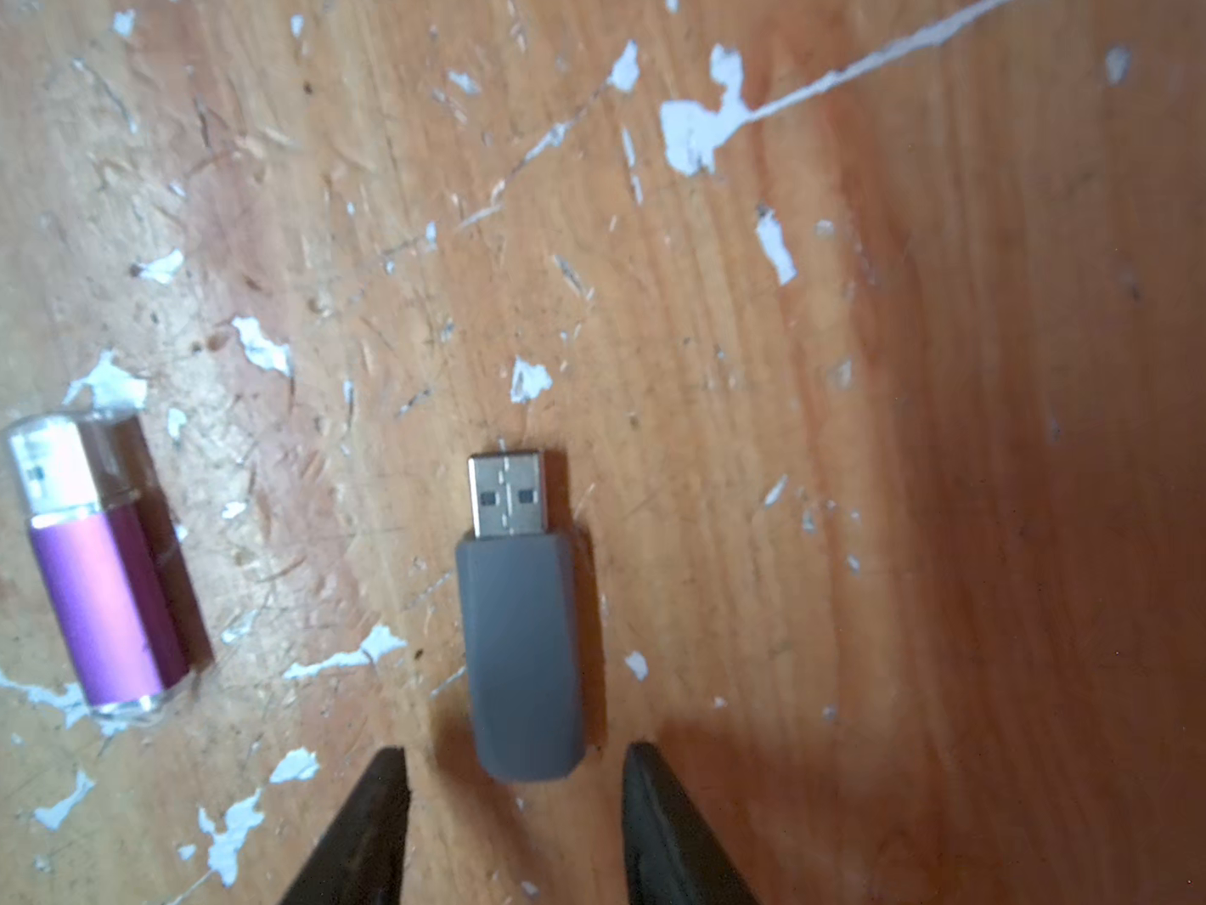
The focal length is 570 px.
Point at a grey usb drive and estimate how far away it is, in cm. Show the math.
Position in the image: (514, 559)
Endpoints: (505, 454), (532, 780)
Span in pixels = √((532 − 505)² + (780 − 454)²) = 327 px
Physical span ≈ 5.4 cm
Distance from the camera = focal length × physical span ÷ span in pixels = 570 × 5.4 ÷ 327 = 9.4 cm
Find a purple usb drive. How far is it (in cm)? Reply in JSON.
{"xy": [89, 541], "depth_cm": 9.8}
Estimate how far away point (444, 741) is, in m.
0.11
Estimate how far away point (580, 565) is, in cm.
10.3
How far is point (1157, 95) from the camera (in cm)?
8.8
